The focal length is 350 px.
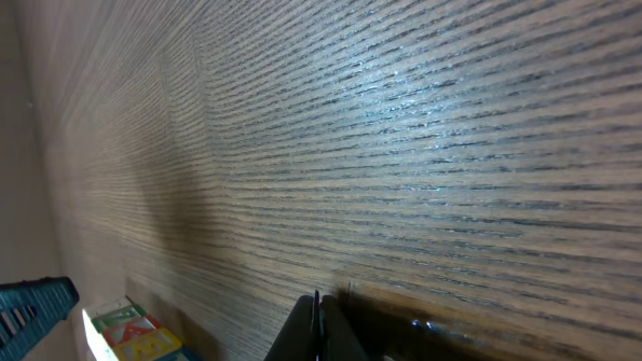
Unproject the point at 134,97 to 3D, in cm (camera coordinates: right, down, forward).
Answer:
(-10.3, -4.6, 19.3)

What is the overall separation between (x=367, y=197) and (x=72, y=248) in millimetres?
520

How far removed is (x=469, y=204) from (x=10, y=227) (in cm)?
77.8

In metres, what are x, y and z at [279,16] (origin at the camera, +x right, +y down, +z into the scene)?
(-0.011, -0.045, 0.096)

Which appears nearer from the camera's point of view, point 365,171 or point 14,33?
point 365,171

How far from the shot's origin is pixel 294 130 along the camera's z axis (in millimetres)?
98

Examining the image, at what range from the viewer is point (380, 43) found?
0.243ft

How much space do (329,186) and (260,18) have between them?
5.4 centimetres

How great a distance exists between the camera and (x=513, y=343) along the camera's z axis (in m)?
0.063

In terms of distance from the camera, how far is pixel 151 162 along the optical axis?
187mm

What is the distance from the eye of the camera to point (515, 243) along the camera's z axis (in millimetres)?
60

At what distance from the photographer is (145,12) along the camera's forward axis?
165 millimetres

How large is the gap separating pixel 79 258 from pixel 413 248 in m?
0.489

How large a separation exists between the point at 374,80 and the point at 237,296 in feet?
0.332

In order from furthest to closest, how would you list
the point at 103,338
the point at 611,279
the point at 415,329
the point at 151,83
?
the point at 103,338 > the point at 151,83 > the point at 415,329 > the point at 611,279

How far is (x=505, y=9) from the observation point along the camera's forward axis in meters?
0.056

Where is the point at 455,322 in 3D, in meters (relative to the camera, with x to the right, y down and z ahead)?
(0.027, 0.029, 0.070)

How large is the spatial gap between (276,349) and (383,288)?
31 millimetres

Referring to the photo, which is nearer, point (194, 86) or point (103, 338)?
point (194, 86)

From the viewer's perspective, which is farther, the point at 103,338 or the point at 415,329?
the point at 103,338

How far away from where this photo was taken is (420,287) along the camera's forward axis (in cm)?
7.5

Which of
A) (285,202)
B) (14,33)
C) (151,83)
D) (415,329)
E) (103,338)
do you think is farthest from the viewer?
(14,33)

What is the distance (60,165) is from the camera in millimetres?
437
